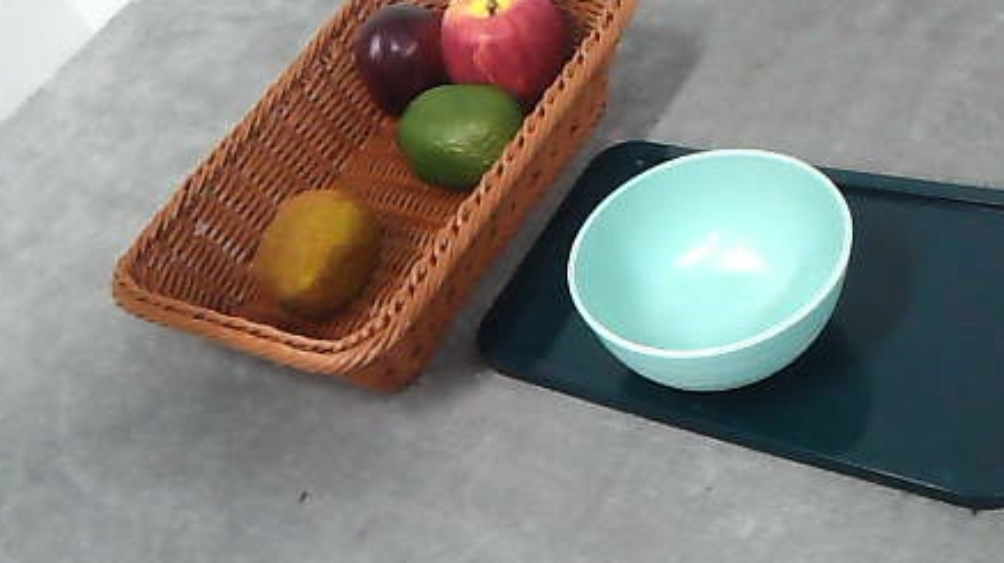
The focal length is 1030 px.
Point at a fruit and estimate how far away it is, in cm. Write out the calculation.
Position in the image: (318, 251)
Edges: (287, 315), (348, 194)
Size in the image = sqrt((348 - 287)^2 + (315 - 194)^2) = 136 px
Physical size: about 7.1 cm
Distance from the camera = focal length * physical size / size in the image = 1030 * 7.1 / 136 = 53.8 cm
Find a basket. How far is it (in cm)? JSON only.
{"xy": [242, 180], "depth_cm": 59.0}
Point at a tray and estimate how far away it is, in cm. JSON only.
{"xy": [979, 343], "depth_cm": 43.7}
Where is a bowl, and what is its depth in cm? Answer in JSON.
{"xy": [711, 265], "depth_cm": 49.2}
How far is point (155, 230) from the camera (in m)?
0.56
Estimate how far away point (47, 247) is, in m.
0.69
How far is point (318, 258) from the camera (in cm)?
53.1
